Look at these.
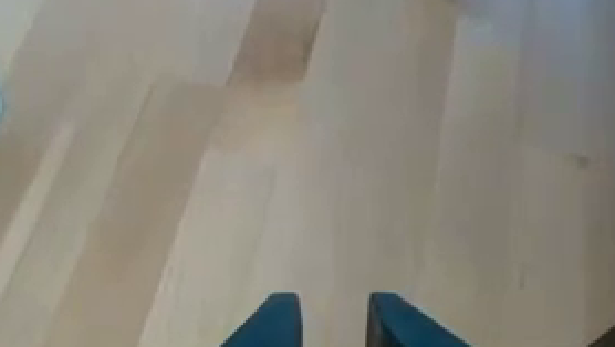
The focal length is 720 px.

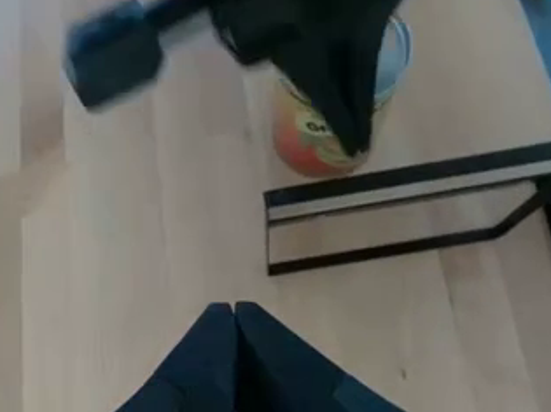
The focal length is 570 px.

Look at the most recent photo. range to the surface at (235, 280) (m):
0.510
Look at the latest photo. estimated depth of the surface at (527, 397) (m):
0.484
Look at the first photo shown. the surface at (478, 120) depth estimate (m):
0.476
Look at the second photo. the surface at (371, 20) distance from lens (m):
0.218
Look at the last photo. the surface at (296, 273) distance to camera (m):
0.514
